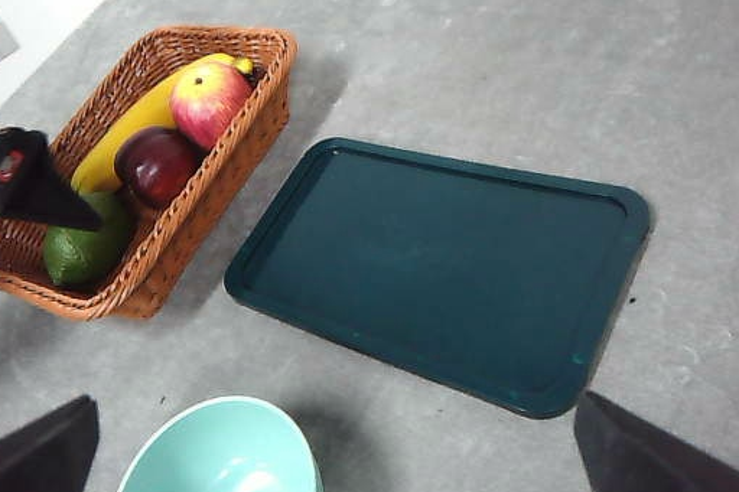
What offset, measured in the gripper's frame, separates the fingertips from the red apple?
a. 10.1 cm left, 0.1 cm up, 42.9 cm forward
b. 10.1 cm right, 0.1 cm up, 42.9 cm forward
a. 10.1 cm left, 0.1 cm up, 42.9 cm forward
sideways move needed to align with the dark green tray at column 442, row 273?
a. 7.0 cm right
b. 7.0 cm left
a. 7.0 cm right
Looking at the image, how far left or right of the fingertips is the avocado?
a. 19.5 cm left
b. 19.5 cm right
a. 19.5 cm left
What distance along the pointing axis separates the jaws from the dark green tray?
a. 29.5 cm
b. 168.0 cm
c. 52.7 cm
d. 94.1 cm
a. 29.5 cm
How far in the gripper's pointing direction does the avocado lie beyond the fingertips?
a. 17.8 cm
b. 8.7 cm
c. 36.1 cm
d. 4.3 cm
c. 36.1 cm
